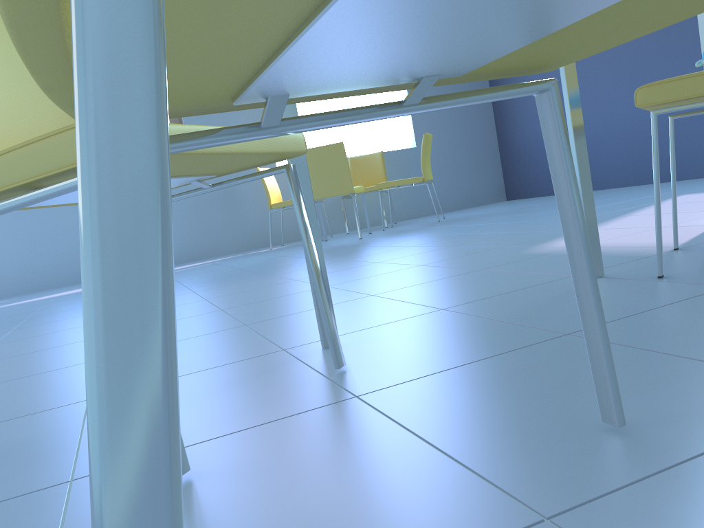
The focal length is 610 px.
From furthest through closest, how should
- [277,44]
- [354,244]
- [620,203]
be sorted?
1. [354,244]
2. [620,203]
3. [277,44]

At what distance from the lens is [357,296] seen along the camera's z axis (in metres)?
1.68

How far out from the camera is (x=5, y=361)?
164 cm

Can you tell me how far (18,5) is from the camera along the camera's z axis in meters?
0.20

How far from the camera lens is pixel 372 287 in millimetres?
1803

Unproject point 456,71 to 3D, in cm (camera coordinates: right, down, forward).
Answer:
(7, -14, 43)

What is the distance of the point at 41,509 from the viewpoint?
2.05 feet

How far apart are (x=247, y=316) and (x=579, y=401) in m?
1.14

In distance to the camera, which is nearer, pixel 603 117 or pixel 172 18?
pixel 172 18

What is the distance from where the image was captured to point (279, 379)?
3.17 feet

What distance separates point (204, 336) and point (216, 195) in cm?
419

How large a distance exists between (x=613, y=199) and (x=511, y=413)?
3.49 metres

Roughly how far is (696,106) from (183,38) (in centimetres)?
115

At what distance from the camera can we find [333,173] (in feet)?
14.3

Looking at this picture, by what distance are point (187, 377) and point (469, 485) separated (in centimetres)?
70

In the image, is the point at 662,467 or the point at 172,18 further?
the point at 662,467

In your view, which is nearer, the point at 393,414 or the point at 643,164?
the point at 393,414

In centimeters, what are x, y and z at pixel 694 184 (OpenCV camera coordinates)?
(216, -50, 385)

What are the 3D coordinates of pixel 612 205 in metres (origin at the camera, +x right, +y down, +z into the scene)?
(1.41, -0.31, 3.30)

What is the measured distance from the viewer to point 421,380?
0.83 m

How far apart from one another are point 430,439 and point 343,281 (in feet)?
4.78

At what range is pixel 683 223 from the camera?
2.01 m

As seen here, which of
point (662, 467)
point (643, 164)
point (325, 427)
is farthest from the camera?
point (643, 164)
